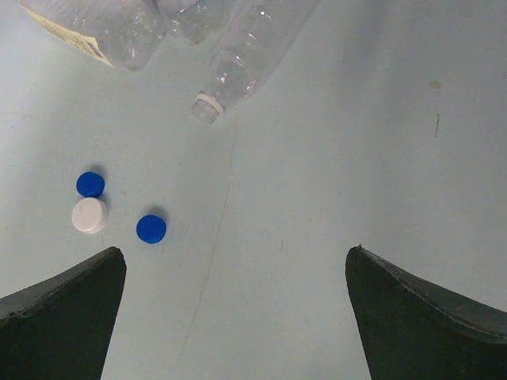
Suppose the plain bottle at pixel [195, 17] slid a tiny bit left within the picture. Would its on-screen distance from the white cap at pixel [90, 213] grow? no
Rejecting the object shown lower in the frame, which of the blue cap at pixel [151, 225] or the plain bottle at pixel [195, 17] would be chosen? the plain bottle
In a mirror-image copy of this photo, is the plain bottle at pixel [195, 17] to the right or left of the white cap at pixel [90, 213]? left
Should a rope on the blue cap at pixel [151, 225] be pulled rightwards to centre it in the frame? yes
